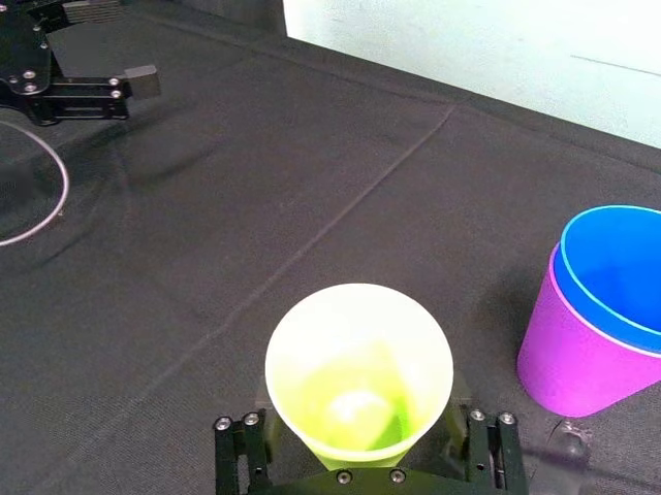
From where the camera is, is the spot at pixel column 54, row 43 the more distant one compared to the spot at pixel column 495, row 124?
Yep
In this picture, how far from the camera is the spot at pixel column 19, row 470? In meters, please.
0.198
The spot at pixel column 290, row 375 — depth? In meters, please.
0.163
How far off is the spot at pixel column 346, row 349 from whoever took this picture? In meters, please.
0.175
I'd like to know which is nearer the camera: the spot at pixel column 364, row 358 or the spot at pixel column 222, row 206.
spot at pixel column 364, row 358
Distance of the spot at pixel column 290, row 375 relative to the spot at pixel column 19, row 470? In meters, please.
0.152
